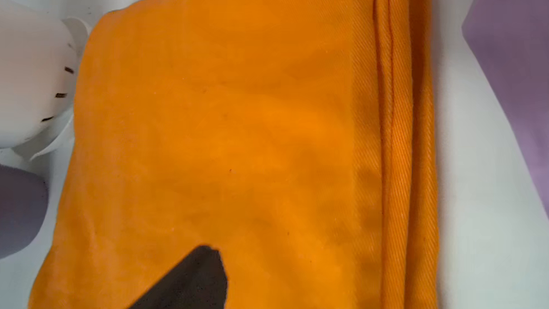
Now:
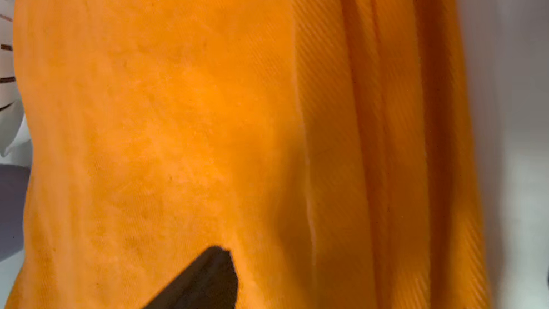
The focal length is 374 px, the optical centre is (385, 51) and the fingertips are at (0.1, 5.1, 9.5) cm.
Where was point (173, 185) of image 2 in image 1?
[232, 175]
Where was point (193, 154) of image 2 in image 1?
[256, 153]
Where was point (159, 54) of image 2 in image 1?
[238, 87]
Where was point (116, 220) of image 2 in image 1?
[176, 202]
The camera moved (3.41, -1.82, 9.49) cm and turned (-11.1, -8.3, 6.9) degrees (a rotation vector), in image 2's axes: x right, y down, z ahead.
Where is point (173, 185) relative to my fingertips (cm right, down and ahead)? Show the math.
In image 1: (232, 175)
Lens distortion: small
Corrected for the turn = (232, 175) rotated by (11.1, 8.3, -6.9) degrees = (308, 108)
Shift in x = 308 - 173 = 135 px
Pixels from centre = 308 - 385 = -77 px
Depth = (focal length * move right - pixels from centre * move ahead) / shift = (374 * 3.41 - (-77) * 9.49) / 135 = (1275.34 - (-730.73)) / 135 = 2006.07 / 135 = 14.9 cm
Right of the camera ~ -8.5 cm
Down from the camera ~ 5.0 cm
Offset = (right, down, depth) - fingertips = (-8.5, 5.0, 14.9) - (0.1, 5.1, 9.5) = (-8.6, -0.1, 5.4) cm
Between the fingers? no
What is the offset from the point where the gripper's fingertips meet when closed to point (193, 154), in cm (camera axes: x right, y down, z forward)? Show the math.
In image 1: (256, 153)
Lens distortion: small
Corrected for the turn = (256, 153) rotated by (11.1, 8.3, -6.9) degrees = (325, 86)
Shift in x = 325 - 193 = 132 px
Pixels from centre = 325 - 385 = -60 px
Depth = (focal length * move right - pixels from centre * move ahead) / shift = (374 * 3.41 - (-60) * 9.49) / 132 = (1275.34 - (-569.4)) / 132 = 1844.74 / 132 = 14.0 cm
Right of the camera ~ -7.2 cm
Down from the camera ~ 3.6 cm
Offset = (right, down, depth) - fingertips = (-7.2, 3.6, 14.0) - (0.1, 5.1, 9.5) = (-7.3, -1.5, 4.5) cm
Between the fingers? no
